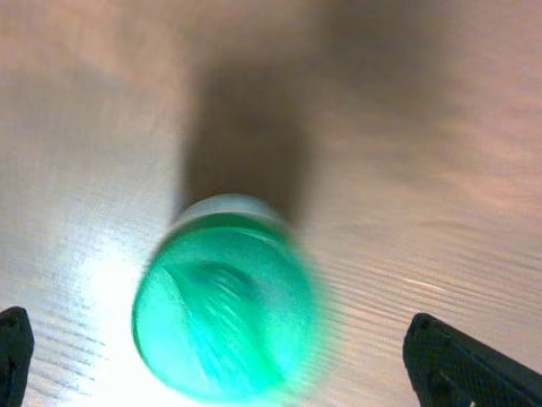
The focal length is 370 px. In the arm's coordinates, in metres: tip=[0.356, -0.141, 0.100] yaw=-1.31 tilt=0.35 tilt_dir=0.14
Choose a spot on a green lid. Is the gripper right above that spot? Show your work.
Green lid: pixel (227, 303)
Where the gripper would land: (217, 302)
Error right in the image ≈ 0.003 m
Error up in the image ≈ 0.000 m
Image right, in the arm's axes = (cos(yaw), sin(yaw)) = (cos(-1.31), sin(-1.31)) = (0.258, -0.966)
Image up, in the arm's axes = (-sin(yaw), cos(yaw)) = (0.966, 0.258)
Move = error right · image right + error up · image up = 0.003 · (0.258, -0.966) + 0.000 · (0.966, 0.258) = (0.001, -0.003) m
Goal = tip + move = (0.356, -0.141) + (0.001, -0.003) = (0.357, -0.144) m
Length of the move = √(0.001² + (-0.003)²) = 0.003 m
Lined up (within 0.02 m)? 0.003 < 0.02, so yes
